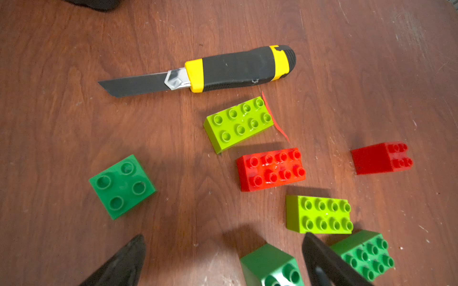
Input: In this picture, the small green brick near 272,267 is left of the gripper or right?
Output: Right.
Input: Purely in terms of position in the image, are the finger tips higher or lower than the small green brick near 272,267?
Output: Higher.
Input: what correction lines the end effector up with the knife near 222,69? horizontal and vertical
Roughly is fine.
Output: 3 mm left, then 81 mm up.
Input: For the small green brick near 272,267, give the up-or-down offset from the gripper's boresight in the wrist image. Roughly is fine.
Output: 39 mm down.
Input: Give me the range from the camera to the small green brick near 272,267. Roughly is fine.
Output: 118 mm.
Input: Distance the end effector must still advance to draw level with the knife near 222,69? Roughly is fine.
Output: 118 mm.
